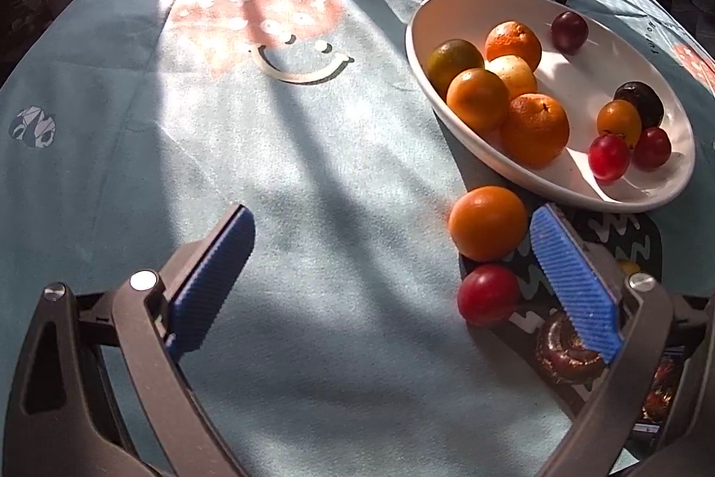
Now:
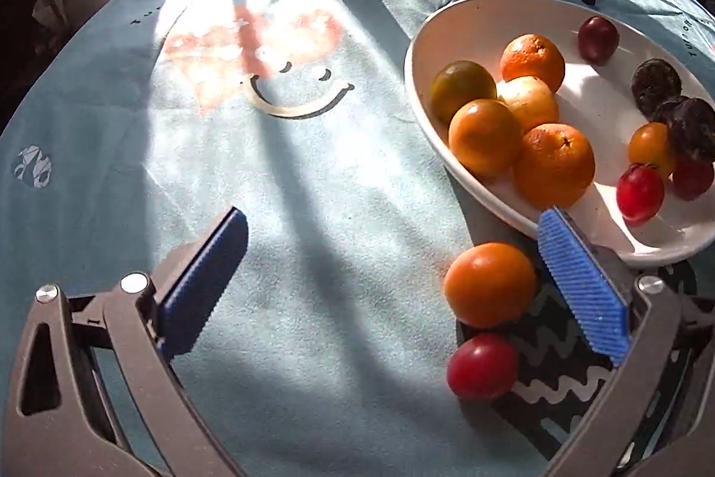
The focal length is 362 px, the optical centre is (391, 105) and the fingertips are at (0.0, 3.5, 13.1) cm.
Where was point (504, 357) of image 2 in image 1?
[504, 284]
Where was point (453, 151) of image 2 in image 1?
[453, 109]
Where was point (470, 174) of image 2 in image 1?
[468, 129]
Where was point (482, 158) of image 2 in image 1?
[477, 116]
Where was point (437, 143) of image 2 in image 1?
[439, 103]
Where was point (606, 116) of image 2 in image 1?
[576, 95]
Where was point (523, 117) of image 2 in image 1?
[509, 87]
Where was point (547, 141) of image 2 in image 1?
[529, 106]
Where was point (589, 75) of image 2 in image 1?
[560, 62]
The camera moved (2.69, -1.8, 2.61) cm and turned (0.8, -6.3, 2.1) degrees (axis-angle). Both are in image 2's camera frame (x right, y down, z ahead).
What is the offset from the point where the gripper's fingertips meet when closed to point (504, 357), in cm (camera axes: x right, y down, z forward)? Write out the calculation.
In image 1: (504, 284)
Lens distortion: too large to triangulate
Depth ≈ 11.0 cm
Right of the camera ≈ 4.4 cm
Down from the camera ≈ 9.8 cm
Offset = (right, down, depth) − fingertips = (4.4, 9.8, 11.0) − (0.0, 3.5, 13.1) = (4.4, 6.3, -2.1) cm
Between the fingers? no
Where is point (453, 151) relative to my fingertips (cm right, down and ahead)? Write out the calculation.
In image 1: (453, 109)
Lens distortion: small
Corrected for the turn = (453, 109) rotated by (-0.8, 6.3, -2.1) degrees = (495, 111)
Disparity in x = 495 − 453 = 42 px
Pixels from centre = 495 − 391 = 104 px
Depth = (focal length × move right − pixels from centre × move ahead) / disparity = (362 × 2.69 − 104 × 2.61) / 42 = (973.78 − 271.44) / 42 = 702.34 / 42 = 16.7 cm
Right of the camera = (x − centre x) × depth / focal length = (453 − 391) × 16.7 / 362 = 2.9 cm
Down from the camera = (y − centre y) × depth / focal length = (151 − 105) × 16.7 / 362 = 2.1 cm
Offset = (right, down, depth) − fingertips = (2.9, 2.1, 16.7) − (0.0, 3.5, 13.1) = (2.9, -1.4, 3.6) cm
Between the fingers? no
